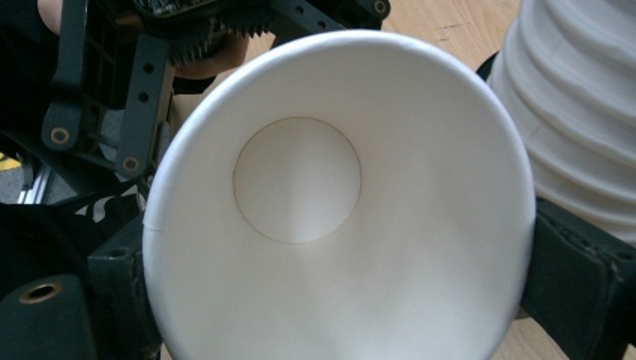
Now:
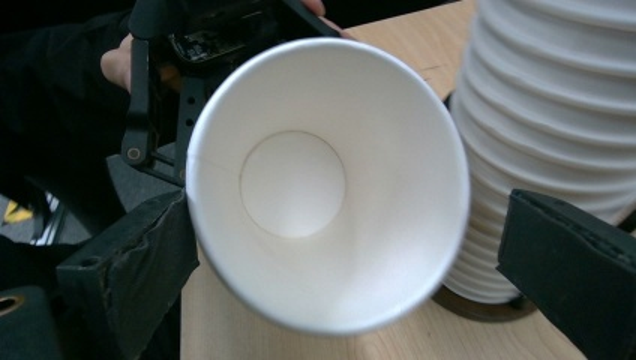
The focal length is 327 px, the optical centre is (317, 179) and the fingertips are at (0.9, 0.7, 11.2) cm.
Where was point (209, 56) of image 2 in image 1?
[177, 9]
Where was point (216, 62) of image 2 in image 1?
[188, 17]
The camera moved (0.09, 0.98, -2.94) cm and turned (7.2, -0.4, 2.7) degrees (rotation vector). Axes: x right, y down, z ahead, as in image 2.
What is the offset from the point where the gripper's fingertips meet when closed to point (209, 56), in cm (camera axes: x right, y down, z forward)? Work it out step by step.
Match in image 1: (177, 9)
Lens distortion: small
Without the rotation = (177, 9) rotated by (-7.2, 0.4, -2.7) degrees = (181, 65)
Parallax in x = 181 - 209 = -28 px
Pixels from centre = 181 - 317 = -136 px
Depth = (focal length * move right - pixels from centre * move ahead) / parallax = (327 * 0.09 - (-136) * (-2.94)) / (-28) = (29.43 - 399.84) / (-28) = -370.41 / (-28) = 13.2 cm
Right of the camera = (x - centre x) * depth / focal length = (209 - 317) * 13.2 / 327 = -4.4 cm
Down from the camera = (y - centre y) * depth / focal length = (56 - 179) * 13.2 / 327 = -5.0 cm
From the fingertips = (right, down, depth) - fingertips = (-4.4, -5.0, 13.2) - (0.9, 0.7, 11.2) = (-5.3, -5.7, 2.0) cm
Is that point where the fingertips would close? no
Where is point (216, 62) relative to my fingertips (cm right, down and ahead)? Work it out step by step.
Match in image 1: (188, 17)
Lens distortion: small
Without the rotation = (188, 17) rotated by (-7.2, 0.4, -2.7) degrees = (191, 71)
Parallax in x = 191 - 216 = -25 px
Pixels from centre = 191 - 317 = -126 px
Depth = (focal length * move right - pixels from centre * move ahead) / parallax = (327 * 0.09 - (-126) * (-2.94)) / (-25) = (29.43 - 370.44) / (-25) = -341.01 / (-25) = 13.6 cm
Right of the camera = (x - centre x) * depth / focal length = (216 - 317) * 13.6 / 327 = -4.2 cm
Down from the camera = (y - centre y) * depth / focal length = (62 - 179) * 13.6 / 327 = -4.9 cm
From the fingertips = (right, down, depth) - fingertips = (-4.2, -4.9, 13.6) - (0.9, 0.7, 11.2) = (-5.1, -5.6, 2.4) cm
Is that point where the fingertips would close? no
